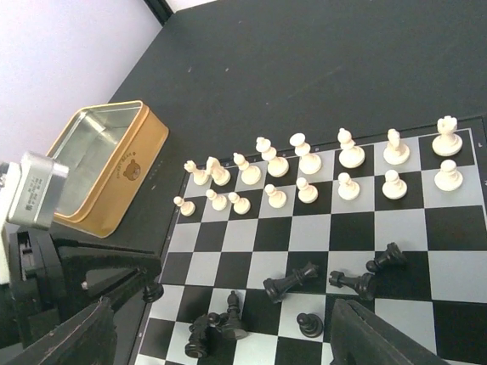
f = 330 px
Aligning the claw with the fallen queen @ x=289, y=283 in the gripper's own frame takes 1.9 in to the right and 3.3 in down.
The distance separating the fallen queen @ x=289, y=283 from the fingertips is 6.0 in.
